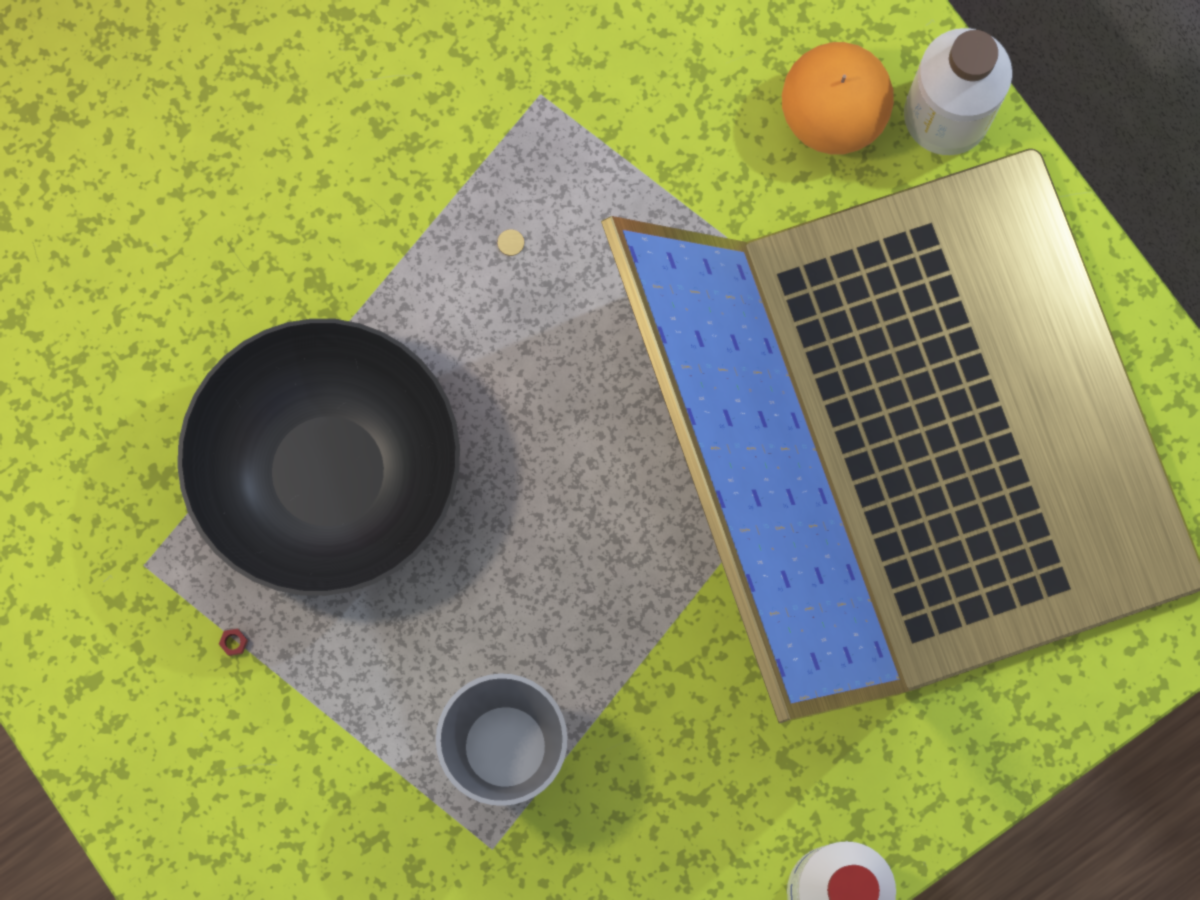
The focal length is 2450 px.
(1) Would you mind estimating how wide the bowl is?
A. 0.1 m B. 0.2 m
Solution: B
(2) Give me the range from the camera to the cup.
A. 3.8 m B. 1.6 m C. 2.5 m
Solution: B
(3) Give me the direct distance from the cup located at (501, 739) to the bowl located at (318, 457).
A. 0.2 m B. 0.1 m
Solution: A
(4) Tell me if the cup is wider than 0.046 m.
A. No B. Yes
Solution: B
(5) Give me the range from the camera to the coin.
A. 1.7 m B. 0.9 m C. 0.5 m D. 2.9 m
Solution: A
